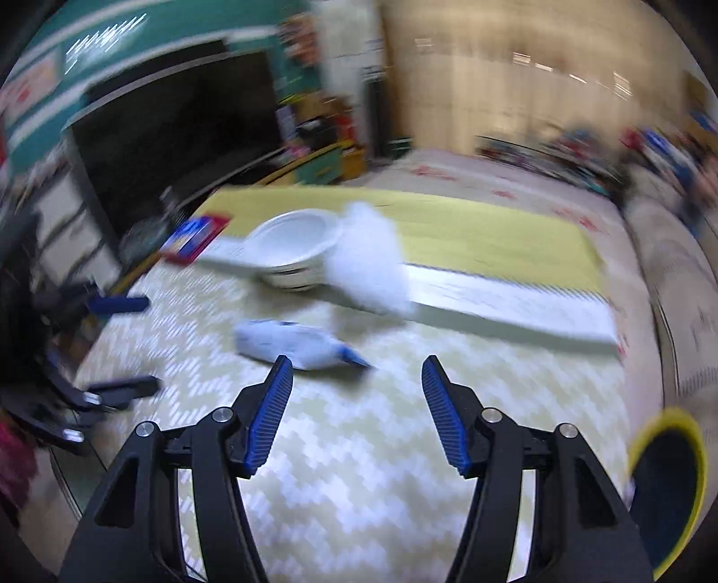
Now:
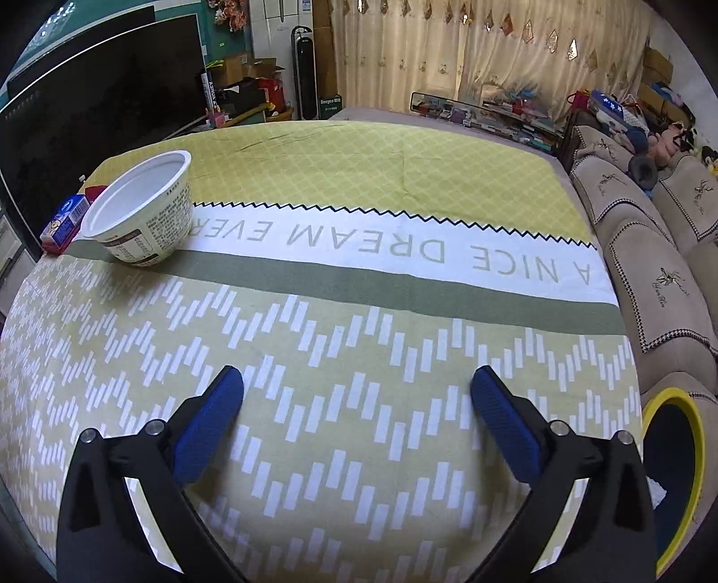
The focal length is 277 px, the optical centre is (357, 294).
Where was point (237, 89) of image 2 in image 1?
[314, 124]
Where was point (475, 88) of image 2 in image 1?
[535, 130]
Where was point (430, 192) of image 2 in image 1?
[493, 259]
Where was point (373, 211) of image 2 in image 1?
[456, 271]
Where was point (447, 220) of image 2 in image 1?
[502, 279]
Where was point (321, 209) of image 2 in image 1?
[422, 266]
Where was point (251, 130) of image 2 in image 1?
[359, 193]
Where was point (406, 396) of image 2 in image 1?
[471, 381]
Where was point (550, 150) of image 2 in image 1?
[606, 192]
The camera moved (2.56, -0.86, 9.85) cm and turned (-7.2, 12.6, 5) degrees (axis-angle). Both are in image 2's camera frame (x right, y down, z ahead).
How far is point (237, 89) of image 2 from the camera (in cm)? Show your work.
Same point in image 1: (314, 124)
Lens distortion: too large to triangulate
Depth by eye: about 133.9 cm
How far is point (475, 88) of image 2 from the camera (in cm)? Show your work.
Same point in image 1: (535, 130)
Lens distortion: too large to triangulate
Depth by eye: about 177.1 cm
